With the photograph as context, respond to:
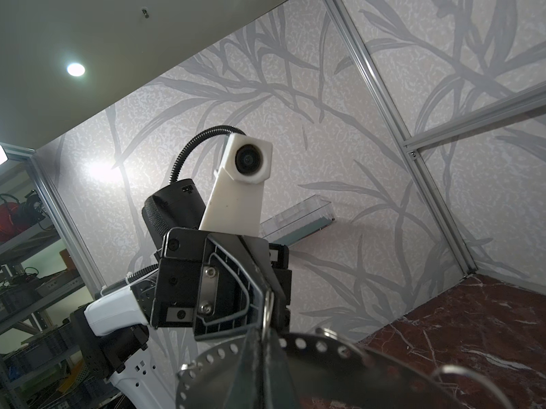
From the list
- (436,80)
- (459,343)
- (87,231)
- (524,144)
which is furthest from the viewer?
(87,231)

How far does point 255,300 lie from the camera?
0.106 m

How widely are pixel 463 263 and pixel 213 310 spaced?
0.854 m

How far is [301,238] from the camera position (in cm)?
61.5

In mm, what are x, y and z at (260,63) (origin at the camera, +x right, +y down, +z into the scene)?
(-41, -409, 716)

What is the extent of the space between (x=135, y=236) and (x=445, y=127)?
891mm

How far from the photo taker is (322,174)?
73.4cm

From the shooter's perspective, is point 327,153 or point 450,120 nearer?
point 450,120

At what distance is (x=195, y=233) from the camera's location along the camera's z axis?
15.7cm

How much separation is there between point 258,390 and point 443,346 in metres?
0.652

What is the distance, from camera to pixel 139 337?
0.404m

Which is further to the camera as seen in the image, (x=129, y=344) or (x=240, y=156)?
(x=129, y=344)

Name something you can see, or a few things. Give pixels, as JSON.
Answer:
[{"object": "flat grey perforated keyring", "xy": [324, 348]}]

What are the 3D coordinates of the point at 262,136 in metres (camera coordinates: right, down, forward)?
(-0.037, -0.198, 0.720)

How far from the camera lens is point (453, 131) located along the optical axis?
561mm

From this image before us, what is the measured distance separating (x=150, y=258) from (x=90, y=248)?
192 mm

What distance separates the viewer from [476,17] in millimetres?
442

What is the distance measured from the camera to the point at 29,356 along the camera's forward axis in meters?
1.772
